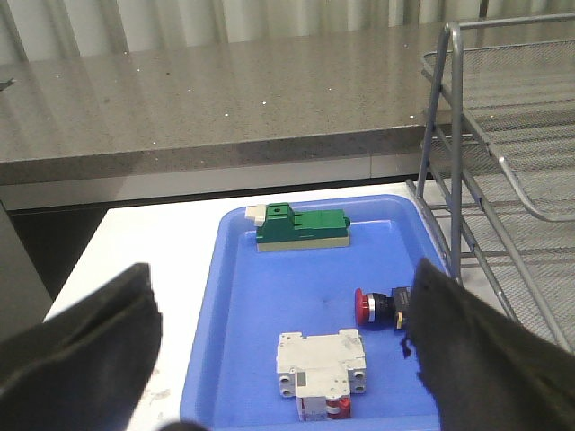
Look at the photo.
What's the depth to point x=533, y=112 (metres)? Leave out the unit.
0.480
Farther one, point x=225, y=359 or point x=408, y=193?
point x=408, y=193
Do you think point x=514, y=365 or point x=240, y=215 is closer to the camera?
point x=514, y=365
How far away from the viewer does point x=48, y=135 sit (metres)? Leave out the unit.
0.738
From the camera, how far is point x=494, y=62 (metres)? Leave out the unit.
0.584
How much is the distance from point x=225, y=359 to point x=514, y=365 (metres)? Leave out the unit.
0.399
